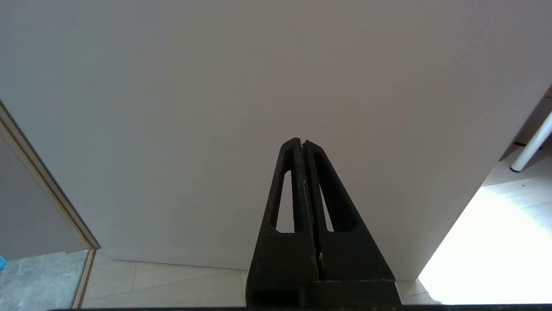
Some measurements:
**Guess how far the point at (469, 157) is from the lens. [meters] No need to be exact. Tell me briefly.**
The point at (469, 157) sits 0.51 m from the camera.

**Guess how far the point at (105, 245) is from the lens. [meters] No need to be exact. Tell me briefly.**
The point at (105, 245) sits 0.81 m from the camera.

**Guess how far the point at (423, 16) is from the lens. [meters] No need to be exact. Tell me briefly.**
The point at (423, 16) sits 0.37 m from the camera.

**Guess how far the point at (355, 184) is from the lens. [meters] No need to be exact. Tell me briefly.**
The point at (355, 184) sits 0.58 m from the camera.

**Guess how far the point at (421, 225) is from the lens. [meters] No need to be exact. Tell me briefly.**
The point at (421, 225) sits 0.65 m from the camera.

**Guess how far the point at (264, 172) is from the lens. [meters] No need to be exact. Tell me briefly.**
The point at (264, 172) sits 0.58 m from the camera.

